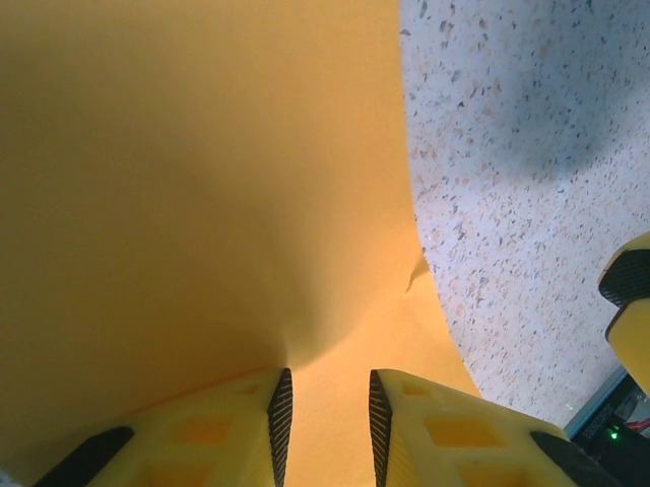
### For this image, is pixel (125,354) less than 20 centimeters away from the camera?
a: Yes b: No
a: Yes

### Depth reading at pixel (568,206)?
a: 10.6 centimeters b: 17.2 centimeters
b: 17.2 centimeters

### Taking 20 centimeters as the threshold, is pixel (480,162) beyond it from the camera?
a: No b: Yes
a: No

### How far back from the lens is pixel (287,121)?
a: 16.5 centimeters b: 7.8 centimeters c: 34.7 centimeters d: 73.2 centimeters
b: 7.8 centimeters

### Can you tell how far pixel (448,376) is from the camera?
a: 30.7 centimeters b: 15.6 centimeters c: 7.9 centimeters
b: 15.6 centimeters

